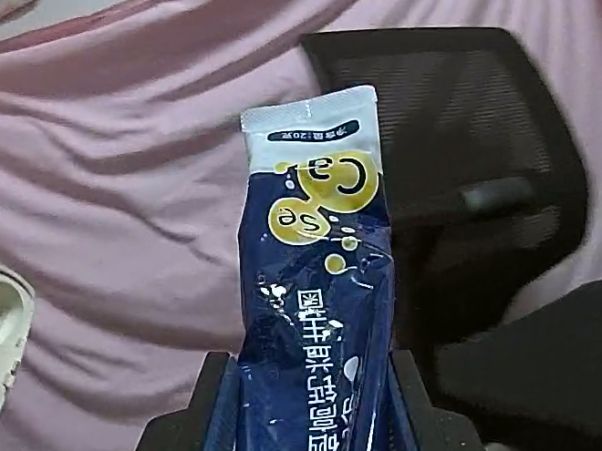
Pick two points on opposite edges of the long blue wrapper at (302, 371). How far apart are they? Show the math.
Actual span ~ 3.1 cm
Edges: (240, 370), (386, 374)
Span in pixels = sqrt((386 - 240)**2 + (374 - 370)**2) = 146 px
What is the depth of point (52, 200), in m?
1.155
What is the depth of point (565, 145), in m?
0.886
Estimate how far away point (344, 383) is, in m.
0.113
